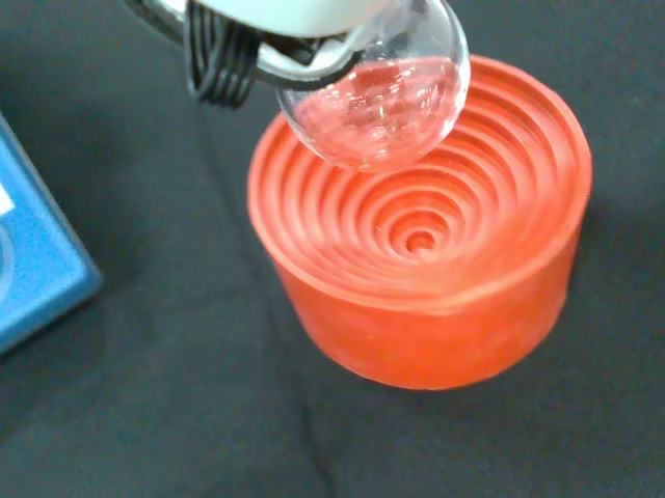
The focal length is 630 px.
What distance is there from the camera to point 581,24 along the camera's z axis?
27.5 cm

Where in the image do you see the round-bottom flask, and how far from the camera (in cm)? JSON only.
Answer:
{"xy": [379, 93], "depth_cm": 15.7}

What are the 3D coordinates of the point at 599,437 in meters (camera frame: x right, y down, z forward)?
(0.073, 0.052, 0.178)

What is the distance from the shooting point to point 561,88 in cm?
25.6

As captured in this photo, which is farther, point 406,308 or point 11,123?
point 11,123

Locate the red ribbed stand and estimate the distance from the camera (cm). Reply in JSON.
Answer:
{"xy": [426, 229], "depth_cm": 20.3}

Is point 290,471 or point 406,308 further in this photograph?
point 290,471

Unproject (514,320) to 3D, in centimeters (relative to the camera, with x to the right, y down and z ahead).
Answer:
(4.8, 1.9, 17.0)

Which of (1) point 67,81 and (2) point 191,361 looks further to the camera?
(1) point 67,81

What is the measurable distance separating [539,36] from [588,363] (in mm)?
153

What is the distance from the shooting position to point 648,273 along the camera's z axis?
20.4cm

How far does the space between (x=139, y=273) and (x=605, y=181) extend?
0.17m

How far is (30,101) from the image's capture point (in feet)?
1.02

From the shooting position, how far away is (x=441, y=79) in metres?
0.16

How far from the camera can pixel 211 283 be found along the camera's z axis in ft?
0.76

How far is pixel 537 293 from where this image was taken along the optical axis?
0.17 metres

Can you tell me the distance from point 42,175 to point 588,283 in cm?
22.5

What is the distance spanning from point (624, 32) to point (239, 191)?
0.570 ft

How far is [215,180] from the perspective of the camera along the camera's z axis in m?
0.26
